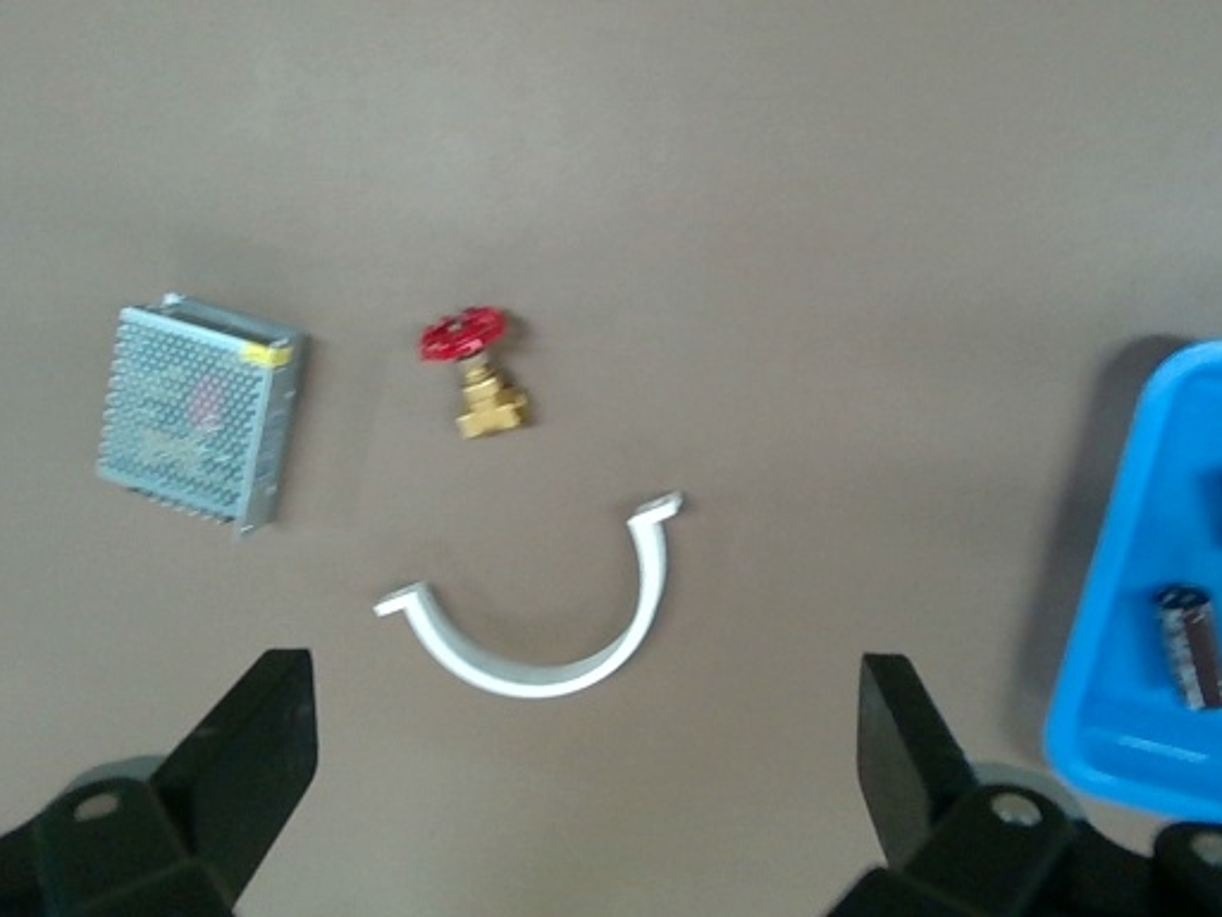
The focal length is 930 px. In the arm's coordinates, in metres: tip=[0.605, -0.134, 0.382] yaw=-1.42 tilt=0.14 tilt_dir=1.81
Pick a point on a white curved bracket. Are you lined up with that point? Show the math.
White curved bracket: pixel (502, 677)
Spot straight below the gripper: (717, 392)
Gap right in the picture ≈ -0.136 m
Gap up in the picture ≈ -0.177 m
Picture right, in the arm's axes = (cos(yaw), sin(yaw)) = (cos(-1.42), sin(-1.42)) = (0.150, -0.989)
Picture up, in the arm's axes = (-sin(yaw), cos(yaw)) = (0.989, 0.150)
Move = gap right × picture right + gap up × picture up = -0.136 × (0.150, -0.989) + (-0.177) × (0.989, 0.150) = (-0.195, 0.108) m
Goal = tip + move = (0.605, -0.134) + (-0.195, 0.108) = (0.410, -0.026) m
Distance to move = √((-0.195)² + 0.108²) = 0.223 m
Lined up (within 0.02 m)? 0.223 ≥ 0.02, so no
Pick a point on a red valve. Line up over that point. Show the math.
Red valve: pixel (471, 330)
Spot straight below the gripper: (717, 392)
Gap right in the picture ≈ -0.137 m
Gap up in the picture ≈ 0.041 m
Picture right, in the arm's axes = (cos(yaw), sin(yaw)) = (cos(-1.42), sin(-1.42)) = (0.150, -0.989)
Picture up, in the arm's axes = (-sin(yaw), cos(yaw)) = (0.989, 0.150)
Move = gap right × picture right + gap up × picture up = -0.137 × (0.150, -0.989) + 0.041 × (0.989, 0.150) = (0.020, 0.142) m
Goal = tip + move = (0.605, -0.134) + (0.020, 0.142) = (0.625, 0.008) m
Distance to move = √(0.020² + 0.142²) = 0.143 m
Lined up to begin with (within 0.02 m)? 0.143 ≥ 0.02, so no
